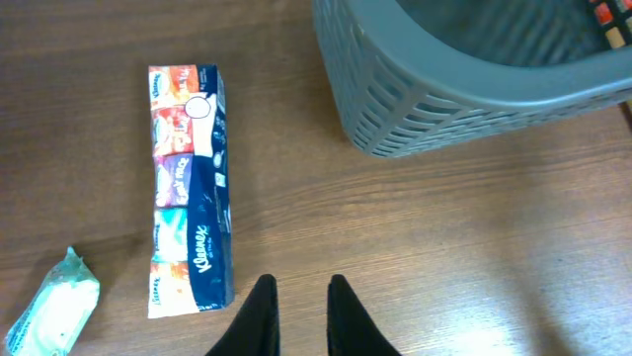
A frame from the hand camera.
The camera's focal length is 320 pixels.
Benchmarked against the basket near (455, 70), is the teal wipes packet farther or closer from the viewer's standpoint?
Farther.
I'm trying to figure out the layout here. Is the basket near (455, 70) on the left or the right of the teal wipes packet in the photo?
Right.
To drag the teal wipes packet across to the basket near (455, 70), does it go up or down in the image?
Up.
